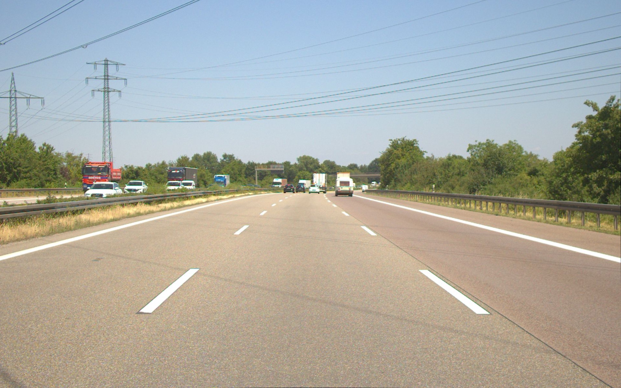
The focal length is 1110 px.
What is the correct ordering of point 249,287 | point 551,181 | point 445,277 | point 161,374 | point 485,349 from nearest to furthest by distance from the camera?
point 161,374, point 485,349, point 249,287, point 445,277, point 551,181

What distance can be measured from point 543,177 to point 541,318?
6116 centimetres

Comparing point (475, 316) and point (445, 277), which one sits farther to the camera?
point (445, 277)

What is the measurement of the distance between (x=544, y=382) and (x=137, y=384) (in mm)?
3091

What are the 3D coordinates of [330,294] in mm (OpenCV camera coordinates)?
(292, 1398, 15011)

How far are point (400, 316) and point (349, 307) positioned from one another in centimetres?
99

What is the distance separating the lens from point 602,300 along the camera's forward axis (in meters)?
14.3

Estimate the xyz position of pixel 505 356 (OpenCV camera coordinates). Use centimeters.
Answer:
(171, 143, 960)

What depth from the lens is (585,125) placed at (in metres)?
48.7

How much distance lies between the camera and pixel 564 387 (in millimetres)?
8319

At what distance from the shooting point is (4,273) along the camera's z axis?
18.0 meters

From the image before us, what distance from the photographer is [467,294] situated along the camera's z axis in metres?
15.0

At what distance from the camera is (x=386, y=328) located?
451 inches

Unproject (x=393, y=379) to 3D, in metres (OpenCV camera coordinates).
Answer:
(0.66, 1.46, 8.62)

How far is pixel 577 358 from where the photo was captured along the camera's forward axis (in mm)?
9653

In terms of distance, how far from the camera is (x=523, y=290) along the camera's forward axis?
1549cm

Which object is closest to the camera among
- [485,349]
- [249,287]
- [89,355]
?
[89,355]

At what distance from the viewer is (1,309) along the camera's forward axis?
1300 cm

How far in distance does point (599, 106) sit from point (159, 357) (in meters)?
42.0

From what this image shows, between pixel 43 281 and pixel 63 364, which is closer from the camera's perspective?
pixel 63 364

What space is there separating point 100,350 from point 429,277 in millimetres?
8709

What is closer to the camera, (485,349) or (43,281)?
(485,349)

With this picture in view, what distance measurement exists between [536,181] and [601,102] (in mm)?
23747
